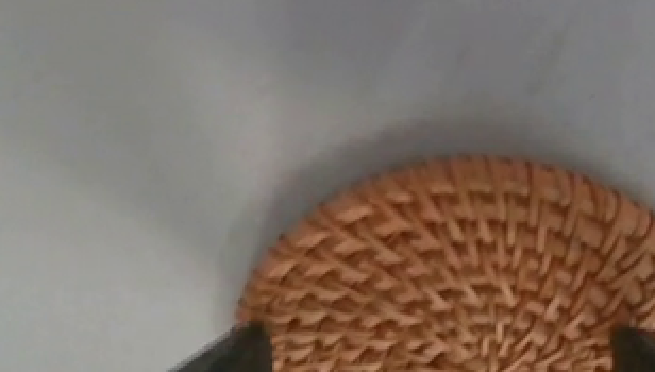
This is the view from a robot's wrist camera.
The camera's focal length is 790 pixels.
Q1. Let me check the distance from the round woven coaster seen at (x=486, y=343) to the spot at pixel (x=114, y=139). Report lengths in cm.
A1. 7.8 cm.

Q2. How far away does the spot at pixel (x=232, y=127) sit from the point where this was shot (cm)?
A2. 14.4 cm.

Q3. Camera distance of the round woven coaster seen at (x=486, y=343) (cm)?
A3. 14.9 cm.

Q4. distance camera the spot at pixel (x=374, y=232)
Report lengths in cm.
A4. 14.4 cm.

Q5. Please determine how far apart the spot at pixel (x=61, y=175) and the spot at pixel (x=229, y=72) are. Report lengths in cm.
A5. 4.0 cm.

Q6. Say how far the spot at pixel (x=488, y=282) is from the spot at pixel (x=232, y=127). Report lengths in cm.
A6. 5.4 cm.

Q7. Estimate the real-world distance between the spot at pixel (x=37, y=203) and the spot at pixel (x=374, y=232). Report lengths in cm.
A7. 6.5 cm.

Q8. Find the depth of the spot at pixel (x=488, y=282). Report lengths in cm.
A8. 14.4 cm.

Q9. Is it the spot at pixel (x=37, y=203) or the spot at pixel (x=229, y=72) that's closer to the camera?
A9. The spot at pixel (x=229, y=72).

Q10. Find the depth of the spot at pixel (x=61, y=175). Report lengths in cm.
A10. 15.5 cm.

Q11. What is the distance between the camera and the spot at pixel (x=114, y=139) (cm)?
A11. 14.9 cm.

